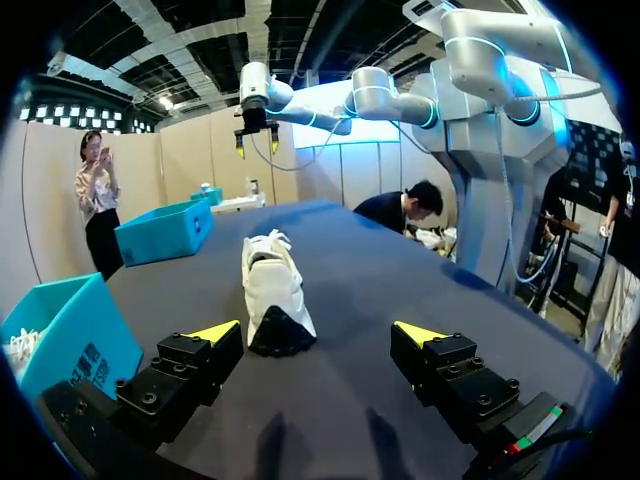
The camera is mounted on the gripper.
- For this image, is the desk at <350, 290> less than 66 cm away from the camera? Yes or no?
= Yes
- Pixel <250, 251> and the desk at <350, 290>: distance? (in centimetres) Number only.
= 19.0
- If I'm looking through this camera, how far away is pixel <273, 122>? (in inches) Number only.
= 22.0
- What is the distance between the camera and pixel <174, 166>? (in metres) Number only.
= 2.203
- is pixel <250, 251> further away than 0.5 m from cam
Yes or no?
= No
